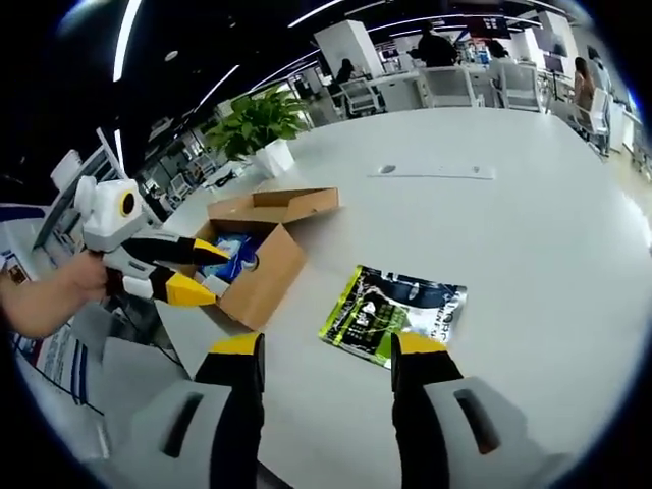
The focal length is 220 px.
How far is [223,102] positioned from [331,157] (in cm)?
647.8

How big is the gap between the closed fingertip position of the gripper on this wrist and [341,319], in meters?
0.145

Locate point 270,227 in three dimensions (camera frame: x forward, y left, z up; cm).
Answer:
(34.7, 9.5, 2.3)

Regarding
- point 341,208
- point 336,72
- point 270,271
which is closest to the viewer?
point 270,271

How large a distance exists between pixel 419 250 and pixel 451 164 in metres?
0.261

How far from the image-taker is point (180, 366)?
31.8cm

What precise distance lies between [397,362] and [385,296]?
18.8 cm

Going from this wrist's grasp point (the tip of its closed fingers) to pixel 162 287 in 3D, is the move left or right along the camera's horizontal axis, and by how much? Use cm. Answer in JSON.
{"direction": "left", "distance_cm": 16.0}

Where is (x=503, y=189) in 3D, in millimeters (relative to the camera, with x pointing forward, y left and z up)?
(290, -328, 96)

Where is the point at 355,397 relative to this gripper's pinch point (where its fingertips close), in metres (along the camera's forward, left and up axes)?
(0.061, -0.019, -0.116)

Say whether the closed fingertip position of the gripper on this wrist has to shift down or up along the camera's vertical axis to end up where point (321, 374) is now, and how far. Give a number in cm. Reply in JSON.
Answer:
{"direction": "down", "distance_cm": 10.5}

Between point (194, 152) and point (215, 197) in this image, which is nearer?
point (215, 197)

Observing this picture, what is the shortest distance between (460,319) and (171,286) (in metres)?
0.300

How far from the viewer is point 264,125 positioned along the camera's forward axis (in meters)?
0.632

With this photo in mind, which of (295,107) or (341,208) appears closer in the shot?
(341,208)

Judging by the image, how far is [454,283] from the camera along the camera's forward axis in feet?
0.769

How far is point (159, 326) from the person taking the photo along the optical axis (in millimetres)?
1691

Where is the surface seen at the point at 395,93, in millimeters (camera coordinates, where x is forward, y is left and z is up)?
(2418, -975, 2122)

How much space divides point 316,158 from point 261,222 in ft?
1.574

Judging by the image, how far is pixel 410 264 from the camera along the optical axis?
28.5 cm

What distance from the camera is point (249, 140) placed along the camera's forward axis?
0.638m

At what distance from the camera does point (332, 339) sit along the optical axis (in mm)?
250

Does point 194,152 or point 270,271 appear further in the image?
point 194,152

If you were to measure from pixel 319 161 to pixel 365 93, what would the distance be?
2.791 meters

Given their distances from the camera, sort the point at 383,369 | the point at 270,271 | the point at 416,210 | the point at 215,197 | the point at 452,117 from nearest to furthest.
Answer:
the point at 383,369 → the point at 270,271 → the point at 416,210 → the point at 452,117 → the point at 215,197

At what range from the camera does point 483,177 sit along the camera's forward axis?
0.335 m

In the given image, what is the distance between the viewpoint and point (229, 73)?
384.7cm
